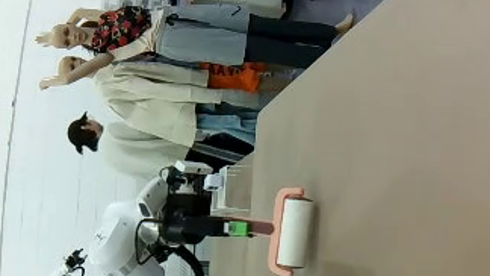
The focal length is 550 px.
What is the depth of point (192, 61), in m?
3.244
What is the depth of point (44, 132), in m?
3.992
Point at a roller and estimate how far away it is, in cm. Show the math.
Position in the image: (294, 210)
Opposite edges: (282, 275), (298, 189)
Apparent span = sqrt((298 - 282)**2 + (275 - 189)**2) = 87 px
Physical span ~ 13.6 cm
Depth = focal length * physical span / apparent span = 550 * 13.6 / 87 = 86.0 cm
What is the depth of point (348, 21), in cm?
293.7
